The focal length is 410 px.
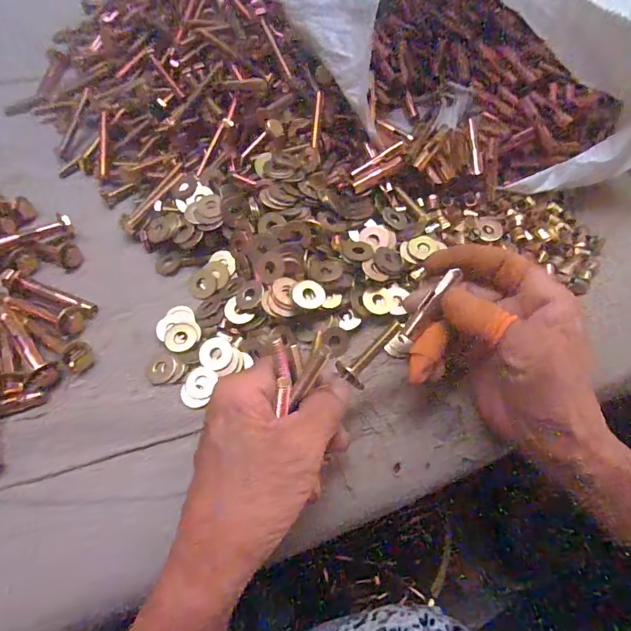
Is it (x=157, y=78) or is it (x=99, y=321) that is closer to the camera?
(x=99, y=321)

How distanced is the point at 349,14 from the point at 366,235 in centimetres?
14.6

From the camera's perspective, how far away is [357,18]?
0.271m

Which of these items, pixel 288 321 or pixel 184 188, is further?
pixel 184 188

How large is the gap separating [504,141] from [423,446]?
23.6 cm

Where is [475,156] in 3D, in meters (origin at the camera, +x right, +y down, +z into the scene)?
(0.122, -0.122, 0.314)

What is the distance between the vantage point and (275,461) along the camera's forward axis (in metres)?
0.180

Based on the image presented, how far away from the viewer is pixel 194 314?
286 millimetres

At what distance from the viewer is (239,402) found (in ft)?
0.652

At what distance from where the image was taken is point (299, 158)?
0.994 feet

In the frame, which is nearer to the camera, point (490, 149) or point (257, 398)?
point (257, 398)

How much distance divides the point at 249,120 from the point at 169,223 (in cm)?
10.5

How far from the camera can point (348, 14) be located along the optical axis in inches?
10.82

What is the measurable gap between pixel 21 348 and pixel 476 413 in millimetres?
290

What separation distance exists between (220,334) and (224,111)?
0.589 feet

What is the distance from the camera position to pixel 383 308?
280mm

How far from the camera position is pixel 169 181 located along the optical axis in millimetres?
321

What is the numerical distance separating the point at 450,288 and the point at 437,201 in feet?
0.367

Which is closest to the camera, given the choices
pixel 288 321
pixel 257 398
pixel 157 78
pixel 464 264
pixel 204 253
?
pixel 257 398

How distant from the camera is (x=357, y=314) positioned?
27.7cm

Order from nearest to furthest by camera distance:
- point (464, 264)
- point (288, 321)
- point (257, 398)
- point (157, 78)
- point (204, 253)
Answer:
point (257, 398)
point (464, 264)
point (288, 321)
point (204, 253)
point (157, 78)

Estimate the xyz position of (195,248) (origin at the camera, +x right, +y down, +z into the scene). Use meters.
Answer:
(-0.088, -0.050, 0.302)

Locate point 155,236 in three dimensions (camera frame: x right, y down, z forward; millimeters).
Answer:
(-121, -60, 309)
